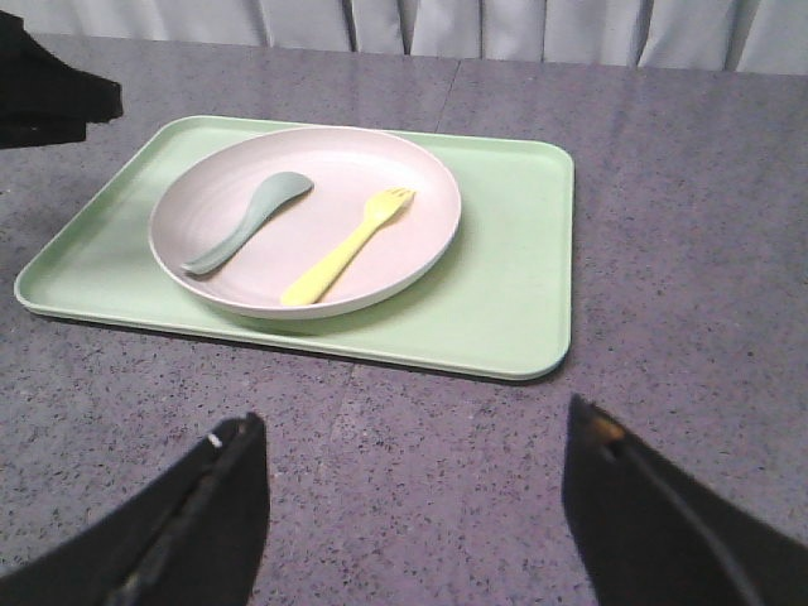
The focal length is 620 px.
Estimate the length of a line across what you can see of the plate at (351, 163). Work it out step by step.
Physical span ≈ 22.0 cm
Edges: (149, 222), (458, 222)
Span in the image = 458 - 149 = 309 px
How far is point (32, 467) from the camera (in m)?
0.343
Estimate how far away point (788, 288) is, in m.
0.424
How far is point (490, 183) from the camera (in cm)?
52.0
